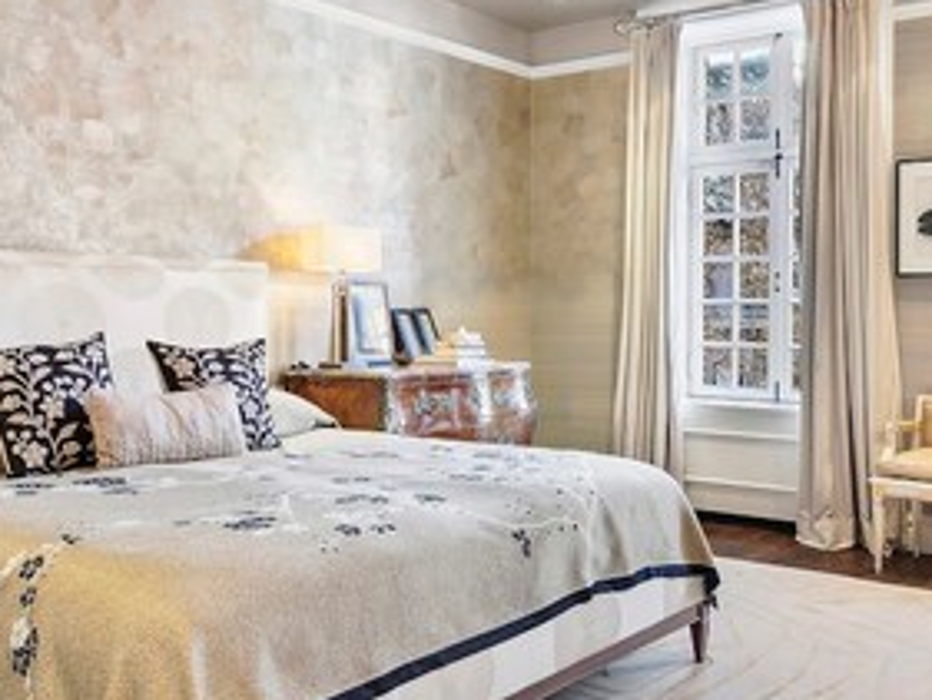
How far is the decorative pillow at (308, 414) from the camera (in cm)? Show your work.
Edge pixels: (273, 425), (340, 425)
Real span ≈ 27.3 cm
Span in the image = 340 - 273 = 67 px
Focal length ≈ 1050 px
Depth = focal length * real span / span in the image = 1050 * 27.3 / 67 = 427.8 cm
